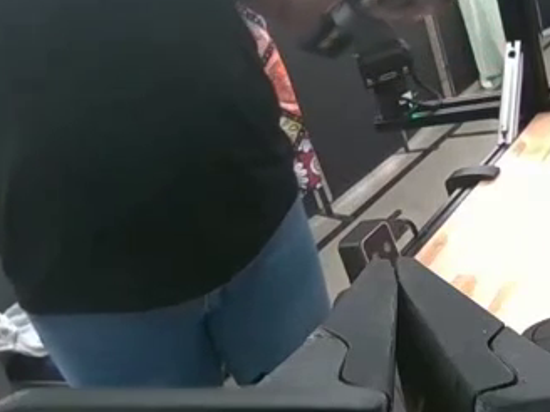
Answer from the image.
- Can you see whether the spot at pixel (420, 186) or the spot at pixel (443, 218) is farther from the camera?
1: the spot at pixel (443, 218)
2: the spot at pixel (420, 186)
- 2: the spot at pixel (420, 186)
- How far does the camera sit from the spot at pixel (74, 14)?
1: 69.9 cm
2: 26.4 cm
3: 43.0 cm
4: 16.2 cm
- 3: 43.0 cm
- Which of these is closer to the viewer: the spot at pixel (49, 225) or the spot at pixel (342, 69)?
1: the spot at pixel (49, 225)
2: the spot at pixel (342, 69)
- 1: the spot at pixel (49, 225)
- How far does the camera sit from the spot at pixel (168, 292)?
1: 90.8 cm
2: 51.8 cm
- 2: 51.8 cm
